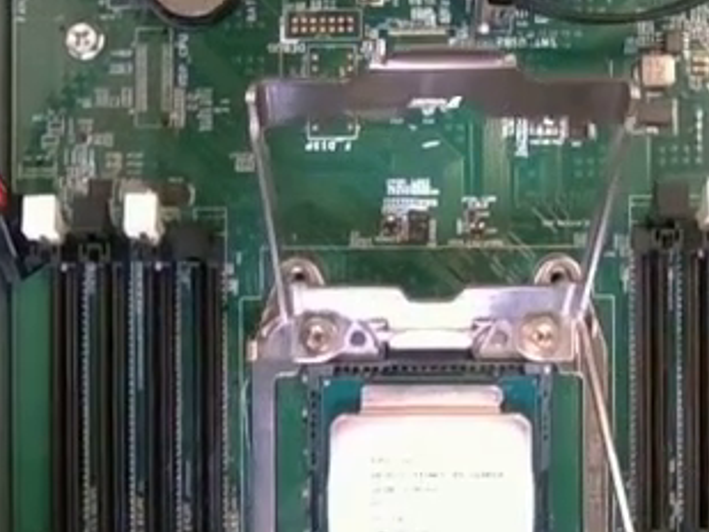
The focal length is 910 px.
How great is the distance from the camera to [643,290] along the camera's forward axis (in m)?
0.190

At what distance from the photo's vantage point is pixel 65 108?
200 millimetres

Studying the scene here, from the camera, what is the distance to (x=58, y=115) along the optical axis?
20.0 centimetres

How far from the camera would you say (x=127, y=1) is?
0.658ft

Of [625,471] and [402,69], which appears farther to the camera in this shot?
[625,471]

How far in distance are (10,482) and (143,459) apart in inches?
1.21

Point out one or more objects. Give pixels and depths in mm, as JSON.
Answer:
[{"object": "cpu", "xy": [432, 517], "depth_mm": 184}, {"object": "green board", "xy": [212, 92], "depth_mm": 199}]

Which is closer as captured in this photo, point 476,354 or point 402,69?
point 402,69

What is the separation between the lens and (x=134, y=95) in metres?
0.199

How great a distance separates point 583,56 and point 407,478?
0.098 meters

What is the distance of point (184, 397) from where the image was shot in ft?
0.636

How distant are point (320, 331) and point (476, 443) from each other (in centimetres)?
4.0

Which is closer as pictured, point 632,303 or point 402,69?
point 402,69

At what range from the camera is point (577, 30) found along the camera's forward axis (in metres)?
0.196

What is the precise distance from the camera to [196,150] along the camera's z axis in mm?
198

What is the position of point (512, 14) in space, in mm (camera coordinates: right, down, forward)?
(34, -54, 197)

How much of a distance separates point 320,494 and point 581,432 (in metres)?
0.057

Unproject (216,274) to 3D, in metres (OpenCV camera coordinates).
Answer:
(-0.029, 0.002, 0.194)
